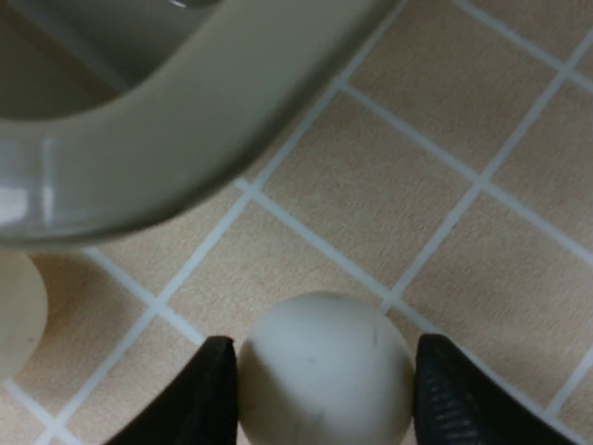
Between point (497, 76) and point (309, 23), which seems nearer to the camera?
point (309, 23)

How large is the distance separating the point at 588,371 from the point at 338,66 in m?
0.113

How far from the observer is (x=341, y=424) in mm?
101

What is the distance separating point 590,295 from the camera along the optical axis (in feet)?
0.465

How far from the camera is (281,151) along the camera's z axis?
0.154 m

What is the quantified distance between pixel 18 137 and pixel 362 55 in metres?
0.115

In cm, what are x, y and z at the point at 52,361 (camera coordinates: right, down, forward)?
(-6.2, 3.6, 14.4)

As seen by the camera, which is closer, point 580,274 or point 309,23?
point 309,23

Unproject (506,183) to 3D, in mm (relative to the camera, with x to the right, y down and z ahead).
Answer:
(56, -10, 149)

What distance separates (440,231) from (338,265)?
2.8cm

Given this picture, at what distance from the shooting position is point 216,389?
3.69 inches

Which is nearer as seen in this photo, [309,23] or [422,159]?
[309,23]

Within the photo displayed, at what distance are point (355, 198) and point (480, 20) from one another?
0.063 meters

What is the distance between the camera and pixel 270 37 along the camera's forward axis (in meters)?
0.063

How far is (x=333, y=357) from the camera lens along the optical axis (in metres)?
0.106

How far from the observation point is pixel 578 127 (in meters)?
0.152

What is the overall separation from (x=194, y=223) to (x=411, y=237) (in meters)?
0.058

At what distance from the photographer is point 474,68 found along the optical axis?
0.515 ft

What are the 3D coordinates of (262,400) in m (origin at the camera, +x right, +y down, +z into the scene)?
(-0.007, 0.034, 0.106)

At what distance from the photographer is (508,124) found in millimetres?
153

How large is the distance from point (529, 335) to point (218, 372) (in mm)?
84
